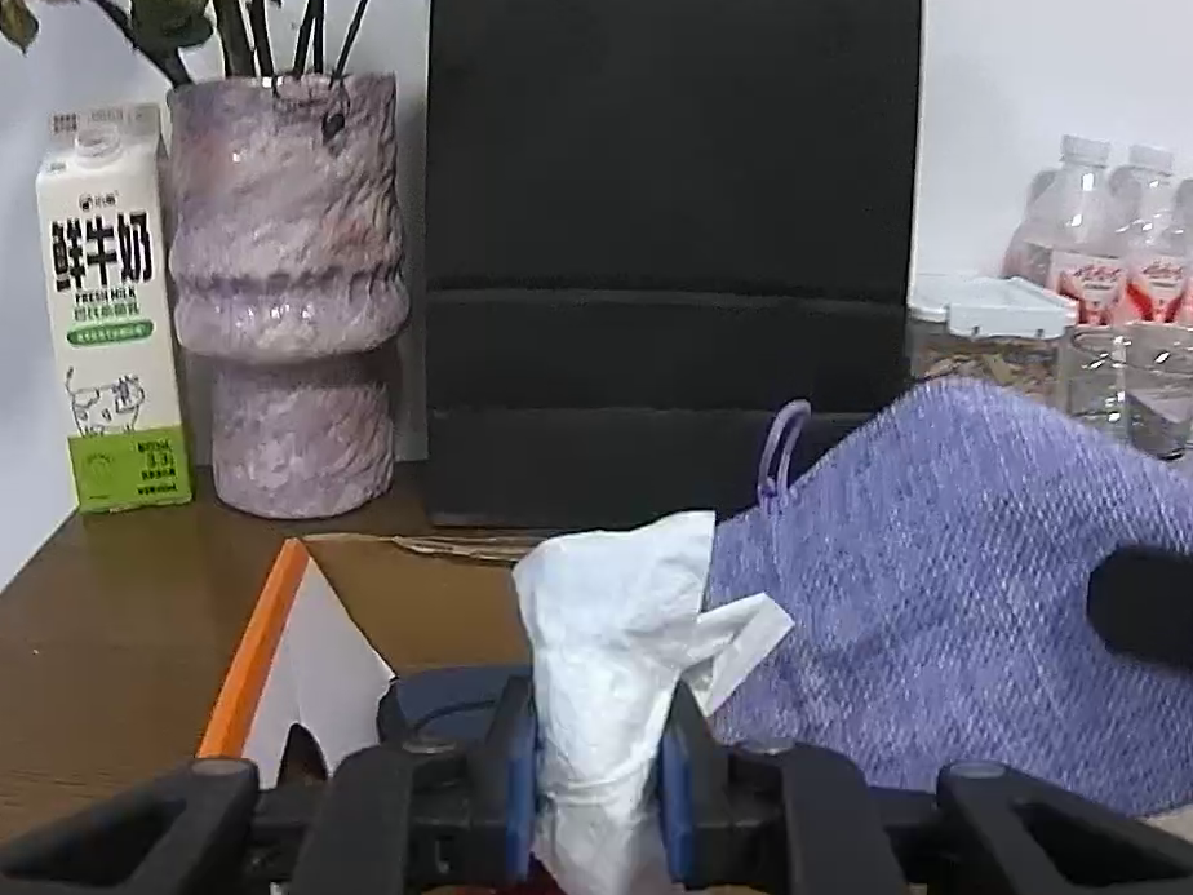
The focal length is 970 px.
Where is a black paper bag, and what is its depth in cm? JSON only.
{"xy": [675, 184], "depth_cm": 47.6}
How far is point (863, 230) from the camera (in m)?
0.482
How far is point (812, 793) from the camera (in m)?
0.091
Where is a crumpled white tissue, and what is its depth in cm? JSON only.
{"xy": [624, 636], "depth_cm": 13.7}
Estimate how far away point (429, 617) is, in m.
0.362
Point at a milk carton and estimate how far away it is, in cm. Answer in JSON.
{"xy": [114, 313], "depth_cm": 49.2}
